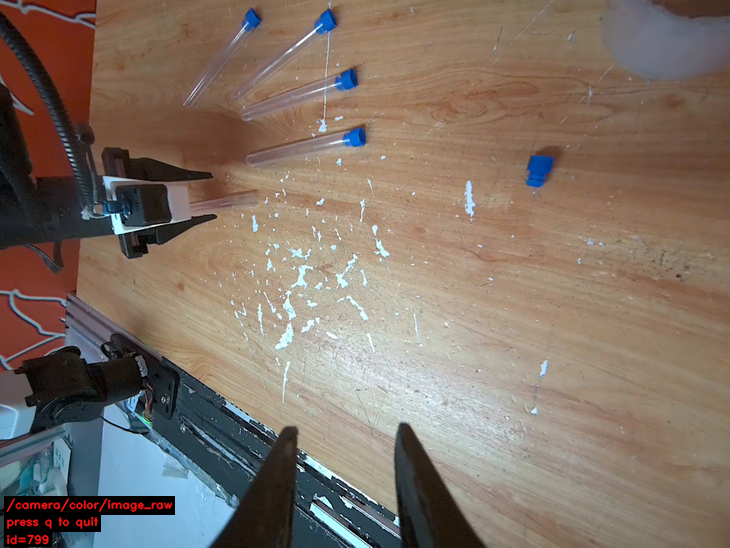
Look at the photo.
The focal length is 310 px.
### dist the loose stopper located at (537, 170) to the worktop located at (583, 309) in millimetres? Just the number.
103

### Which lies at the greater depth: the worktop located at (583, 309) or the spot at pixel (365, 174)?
spot at pixel (365, 174)

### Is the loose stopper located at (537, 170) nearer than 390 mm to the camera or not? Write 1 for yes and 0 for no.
1

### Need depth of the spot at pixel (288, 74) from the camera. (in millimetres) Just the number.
350

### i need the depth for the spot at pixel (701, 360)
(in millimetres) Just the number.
215

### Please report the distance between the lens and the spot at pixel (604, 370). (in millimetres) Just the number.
236

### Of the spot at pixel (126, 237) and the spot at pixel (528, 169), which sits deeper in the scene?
spot at pixel (126, 237)

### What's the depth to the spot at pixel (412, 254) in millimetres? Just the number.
294

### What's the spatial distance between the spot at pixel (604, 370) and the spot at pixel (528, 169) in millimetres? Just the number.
148

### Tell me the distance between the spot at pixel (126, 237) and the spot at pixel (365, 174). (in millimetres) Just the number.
248

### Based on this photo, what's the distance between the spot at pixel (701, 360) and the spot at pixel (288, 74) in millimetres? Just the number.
433

